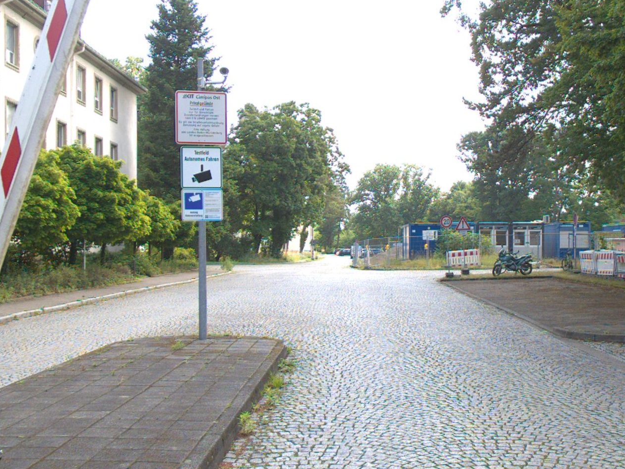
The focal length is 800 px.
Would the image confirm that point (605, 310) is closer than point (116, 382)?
No

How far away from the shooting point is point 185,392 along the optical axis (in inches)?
309

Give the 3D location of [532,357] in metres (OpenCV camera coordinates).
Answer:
(3.35, 1.78, 12.01)

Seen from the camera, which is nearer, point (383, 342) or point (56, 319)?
point (383, 342)

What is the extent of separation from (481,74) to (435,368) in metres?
31.4

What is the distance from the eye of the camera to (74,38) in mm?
2927

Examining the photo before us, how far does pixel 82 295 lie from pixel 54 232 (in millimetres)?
2393

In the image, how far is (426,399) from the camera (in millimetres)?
8440

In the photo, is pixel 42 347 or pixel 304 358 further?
pixel 42 347

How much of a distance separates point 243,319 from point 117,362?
7.29 meters

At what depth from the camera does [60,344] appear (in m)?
13.4

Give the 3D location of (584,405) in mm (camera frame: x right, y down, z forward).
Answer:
(2842, 1699, 8196)

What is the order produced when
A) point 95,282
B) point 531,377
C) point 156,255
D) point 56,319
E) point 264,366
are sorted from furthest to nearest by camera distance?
point 156,255
point 95,282
point 56,319
point 531,377
point 264,366

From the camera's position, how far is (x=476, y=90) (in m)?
40.3

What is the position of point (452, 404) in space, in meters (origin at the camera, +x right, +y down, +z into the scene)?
(1.42, 1.65, 8.08)

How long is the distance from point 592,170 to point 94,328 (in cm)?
2752

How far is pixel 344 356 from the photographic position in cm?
1160

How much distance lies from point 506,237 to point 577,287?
27.9 metres

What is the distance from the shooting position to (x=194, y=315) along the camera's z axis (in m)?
18.3

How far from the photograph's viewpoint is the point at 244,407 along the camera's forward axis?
23.3ft

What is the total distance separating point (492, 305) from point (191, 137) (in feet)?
44.5

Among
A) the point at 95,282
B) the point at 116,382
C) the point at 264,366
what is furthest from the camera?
the point at 95,282

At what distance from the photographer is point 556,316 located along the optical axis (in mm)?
18816
